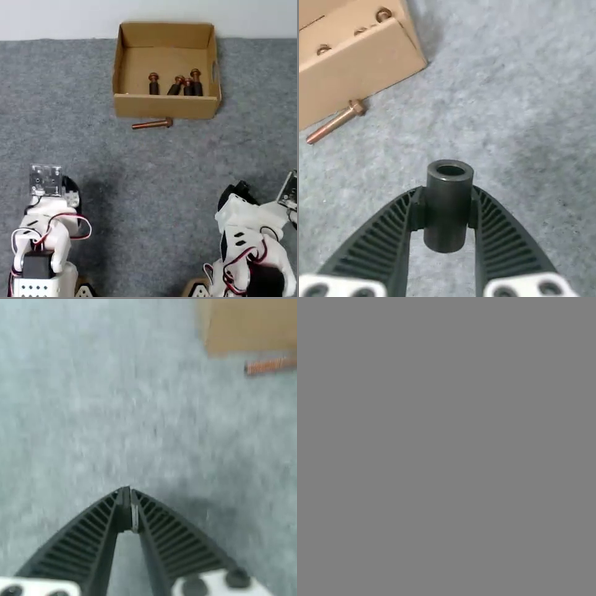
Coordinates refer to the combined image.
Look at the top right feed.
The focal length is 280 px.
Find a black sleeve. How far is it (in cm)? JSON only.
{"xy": [449, 216], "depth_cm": 11.8}
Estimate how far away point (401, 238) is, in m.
0.10
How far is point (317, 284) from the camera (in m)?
0.07
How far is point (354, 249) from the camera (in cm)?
8.7
